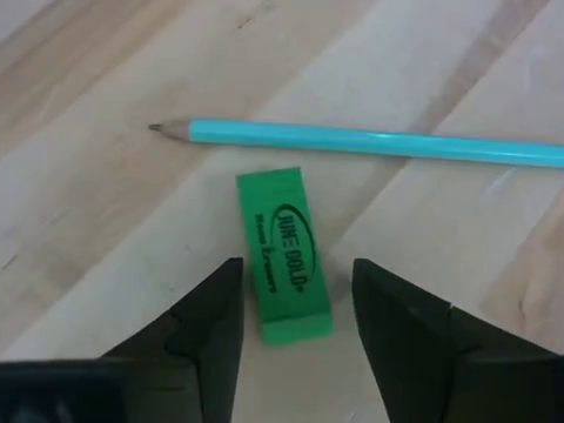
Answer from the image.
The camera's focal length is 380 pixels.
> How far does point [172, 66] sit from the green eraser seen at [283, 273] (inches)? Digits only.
2.9
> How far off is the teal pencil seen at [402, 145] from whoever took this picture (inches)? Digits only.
4.6
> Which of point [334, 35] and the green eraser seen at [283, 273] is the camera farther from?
point [334, 35]
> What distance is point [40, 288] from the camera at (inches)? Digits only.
4.0
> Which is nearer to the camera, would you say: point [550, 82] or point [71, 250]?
point [71, 250]
